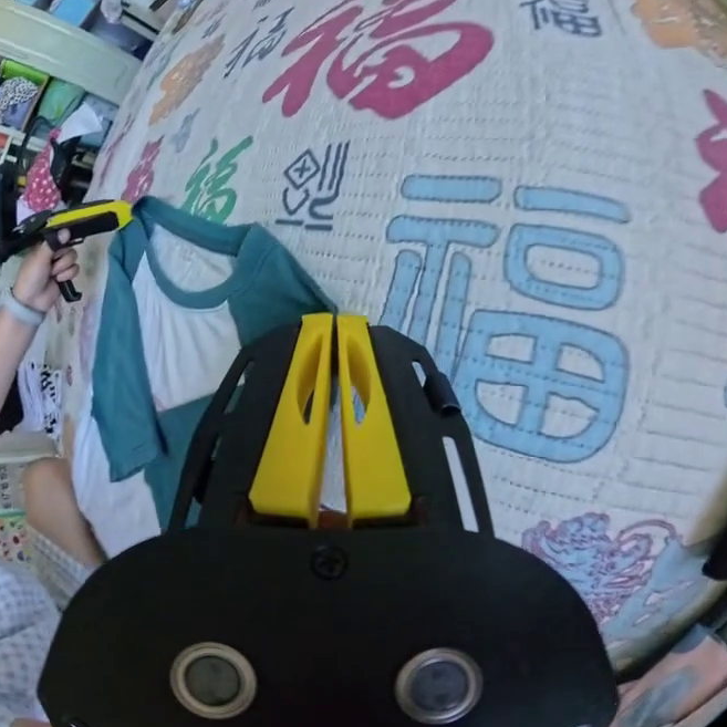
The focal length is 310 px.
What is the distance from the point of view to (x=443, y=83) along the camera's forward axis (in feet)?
0.433

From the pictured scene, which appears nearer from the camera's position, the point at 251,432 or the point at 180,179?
the point at 251,432

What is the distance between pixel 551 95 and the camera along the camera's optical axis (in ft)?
0.358

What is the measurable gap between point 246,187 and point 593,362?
249mm

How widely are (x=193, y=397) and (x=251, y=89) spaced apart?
0.290 meters

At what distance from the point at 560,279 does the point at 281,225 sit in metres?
0.166

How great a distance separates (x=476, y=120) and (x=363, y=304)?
0.396 ft

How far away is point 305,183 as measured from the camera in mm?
177

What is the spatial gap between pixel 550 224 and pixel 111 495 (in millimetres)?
569

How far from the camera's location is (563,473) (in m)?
0.122

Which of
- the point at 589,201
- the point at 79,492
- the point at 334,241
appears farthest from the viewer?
the point at 79,492

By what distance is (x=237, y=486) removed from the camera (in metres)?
0.063

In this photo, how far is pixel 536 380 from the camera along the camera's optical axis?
0.127 m

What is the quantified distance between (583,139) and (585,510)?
6.93 inches

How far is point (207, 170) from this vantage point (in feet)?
0.746

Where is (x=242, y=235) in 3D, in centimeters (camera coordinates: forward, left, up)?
(19.7, 8.6, 9.0)

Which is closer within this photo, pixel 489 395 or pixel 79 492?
pixel 489 395

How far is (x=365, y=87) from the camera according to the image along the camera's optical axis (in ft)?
0.502

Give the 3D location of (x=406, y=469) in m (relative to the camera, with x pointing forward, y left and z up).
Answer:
(0.070, -0.010, -0.024)

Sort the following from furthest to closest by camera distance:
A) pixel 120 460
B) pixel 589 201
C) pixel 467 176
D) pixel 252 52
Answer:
1. pixel 120 460
2. pixel 252 52
3. pixel 467 176
4. pixel 589 201

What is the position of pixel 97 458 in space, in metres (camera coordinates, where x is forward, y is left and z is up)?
(0.364, 0.406, -0.164)

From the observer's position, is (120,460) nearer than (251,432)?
No

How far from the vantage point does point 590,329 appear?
0.379ft
